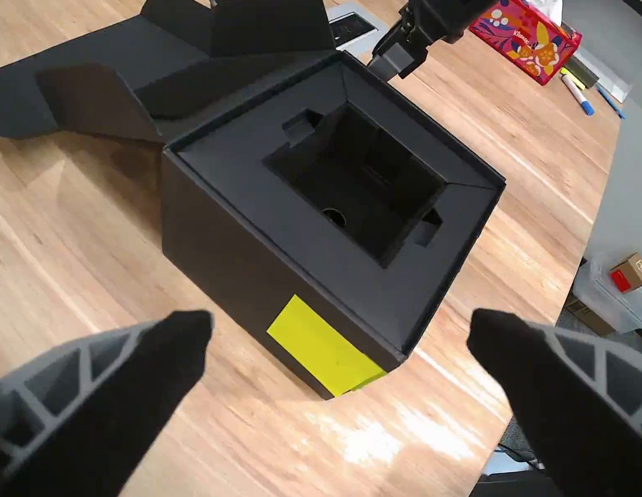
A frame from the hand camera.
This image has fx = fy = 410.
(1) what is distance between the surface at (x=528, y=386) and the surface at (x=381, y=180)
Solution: 0.319 m
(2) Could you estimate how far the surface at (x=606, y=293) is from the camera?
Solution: 1.426 m
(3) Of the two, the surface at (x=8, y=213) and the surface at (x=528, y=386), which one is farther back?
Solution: The surface at (x=8, y=213)
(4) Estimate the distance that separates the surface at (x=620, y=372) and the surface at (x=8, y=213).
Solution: 0.459 m
